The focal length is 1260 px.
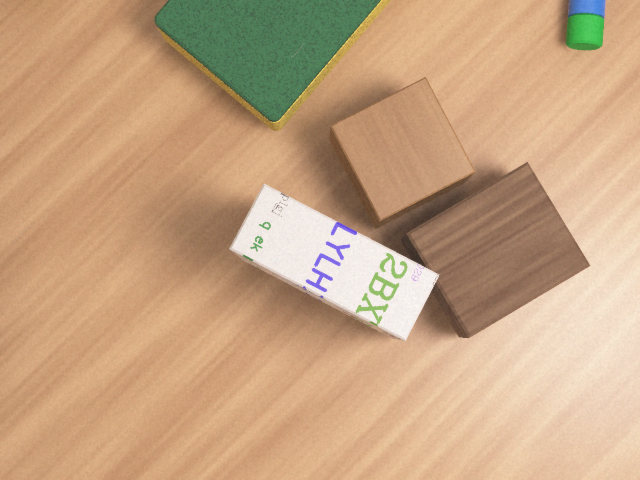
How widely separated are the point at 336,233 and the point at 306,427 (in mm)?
117

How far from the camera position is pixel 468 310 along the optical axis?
1.685 feet

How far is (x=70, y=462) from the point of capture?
55.1 centimetres

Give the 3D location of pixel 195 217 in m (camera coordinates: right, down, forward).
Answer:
(-0.055, -0.010, 0.558)

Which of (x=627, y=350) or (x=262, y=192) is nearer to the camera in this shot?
(x=262, y=192)

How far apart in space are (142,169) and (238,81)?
0.064 meters

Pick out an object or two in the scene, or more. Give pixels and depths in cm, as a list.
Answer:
- box [333, 263]: 47.1 cm

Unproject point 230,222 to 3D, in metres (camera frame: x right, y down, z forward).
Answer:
(-0.040, -0.008, 0.557)

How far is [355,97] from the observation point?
561 mm

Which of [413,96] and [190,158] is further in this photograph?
[190,158]

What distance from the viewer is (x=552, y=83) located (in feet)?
1.842

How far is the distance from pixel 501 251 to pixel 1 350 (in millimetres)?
223

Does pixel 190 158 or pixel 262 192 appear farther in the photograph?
pixel 190 158

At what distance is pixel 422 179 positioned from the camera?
51.4 cm

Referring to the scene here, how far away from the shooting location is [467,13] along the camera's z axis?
0.564 m

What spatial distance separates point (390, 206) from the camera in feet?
1.684

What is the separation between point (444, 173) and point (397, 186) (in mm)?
20

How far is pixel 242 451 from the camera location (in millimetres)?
551
